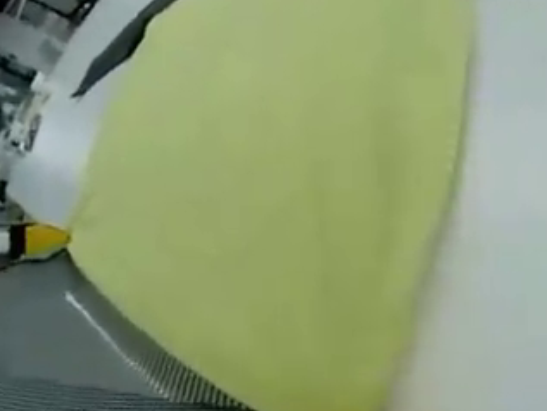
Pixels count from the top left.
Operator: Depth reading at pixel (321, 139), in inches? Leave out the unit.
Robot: 5.9
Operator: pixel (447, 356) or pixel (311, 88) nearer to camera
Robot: pixel (447, 356)
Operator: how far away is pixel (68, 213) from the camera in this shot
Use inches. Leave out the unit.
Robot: 15.2
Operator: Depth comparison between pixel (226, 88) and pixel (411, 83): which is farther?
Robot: pixel (226, 88)
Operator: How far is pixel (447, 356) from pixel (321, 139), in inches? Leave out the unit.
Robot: 3.8
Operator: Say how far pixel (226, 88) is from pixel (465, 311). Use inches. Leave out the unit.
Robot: 7.2
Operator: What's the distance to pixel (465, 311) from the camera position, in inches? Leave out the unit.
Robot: 3.7
